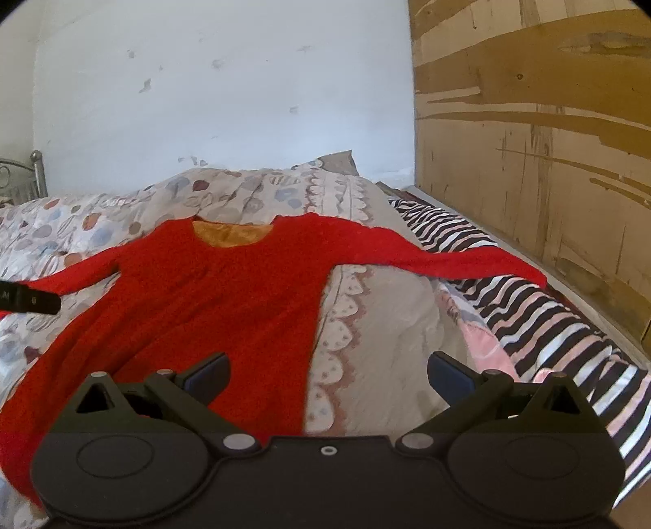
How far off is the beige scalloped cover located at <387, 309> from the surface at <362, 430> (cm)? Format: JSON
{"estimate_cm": 16.9}
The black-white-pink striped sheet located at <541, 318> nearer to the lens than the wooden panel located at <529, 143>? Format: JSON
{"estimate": true}
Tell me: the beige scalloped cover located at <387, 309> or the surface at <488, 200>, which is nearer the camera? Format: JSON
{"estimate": "beige scalloped cover located at <387, 309>"}
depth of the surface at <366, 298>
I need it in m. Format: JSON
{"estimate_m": 0.361}
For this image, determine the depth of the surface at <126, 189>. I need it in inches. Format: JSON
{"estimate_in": 53.0}
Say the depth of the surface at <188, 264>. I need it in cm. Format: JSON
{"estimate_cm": 43.3}
